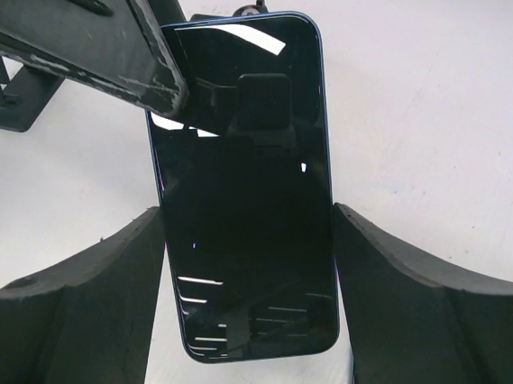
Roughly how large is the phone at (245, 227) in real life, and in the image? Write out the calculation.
True span ≈ 14.7 cm
Edges: (229, 18), (255, 358)
Span in the image = √((255 - 229)² + (358 - 18)²) = 341 px
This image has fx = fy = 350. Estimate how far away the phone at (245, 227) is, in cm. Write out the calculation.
Depth = focal length × true span / span in the image = 350 × 14.7 / 341 = 15.1 cm
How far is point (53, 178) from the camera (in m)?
0.403
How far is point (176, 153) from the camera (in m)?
0.141
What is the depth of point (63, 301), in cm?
6.7
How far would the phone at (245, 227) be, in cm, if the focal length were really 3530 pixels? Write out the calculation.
Depth = focal length × true span / span in the image = 3530 × 14.7 / 341 = 152.2 cm
